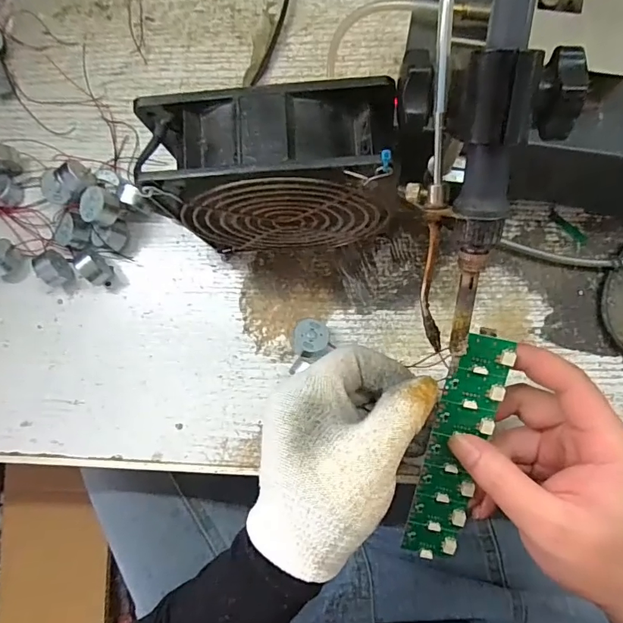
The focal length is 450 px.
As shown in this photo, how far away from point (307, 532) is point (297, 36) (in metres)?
0.34

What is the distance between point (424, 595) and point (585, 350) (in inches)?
9.41

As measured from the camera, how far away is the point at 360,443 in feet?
0.68

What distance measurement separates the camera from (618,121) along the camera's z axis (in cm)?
23.9

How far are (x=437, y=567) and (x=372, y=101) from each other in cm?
37.0

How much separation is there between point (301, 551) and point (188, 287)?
0.19 metres

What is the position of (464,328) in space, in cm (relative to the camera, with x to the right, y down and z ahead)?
(7.3, 0.9, 21.0)

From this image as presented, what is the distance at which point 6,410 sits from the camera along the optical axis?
325 millimetres

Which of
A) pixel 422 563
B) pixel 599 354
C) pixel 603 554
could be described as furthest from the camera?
pixel 422 563

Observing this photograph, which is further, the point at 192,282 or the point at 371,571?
the point at 371,571

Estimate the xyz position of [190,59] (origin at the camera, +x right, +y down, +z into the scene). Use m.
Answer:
(-0.088, -0.184, 0.354)

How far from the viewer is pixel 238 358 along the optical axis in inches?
12.39

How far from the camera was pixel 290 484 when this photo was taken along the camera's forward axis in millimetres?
212

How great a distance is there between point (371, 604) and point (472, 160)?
13.57 inches

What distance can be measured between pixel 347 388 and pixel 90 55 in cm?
31.4

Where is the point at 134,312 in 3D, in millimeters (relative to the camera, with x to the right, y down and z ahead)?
(-123, 2, 326)

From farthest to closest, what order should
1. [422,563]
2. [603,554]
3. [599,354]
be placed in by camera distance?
1. [422,563]
2. [599,354]
3. [603,554]

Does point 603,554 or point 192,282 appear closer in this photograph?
point 603,554

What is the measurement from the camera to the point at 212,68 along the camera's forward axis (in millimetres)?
350

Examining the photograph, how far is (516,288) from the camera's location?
11.82 inches

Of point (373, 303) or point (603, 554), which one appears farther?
point (373, 303)

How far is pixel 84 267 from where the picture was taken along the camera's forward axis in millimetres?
311

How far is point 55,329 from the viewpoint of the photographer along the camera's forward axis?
331mm
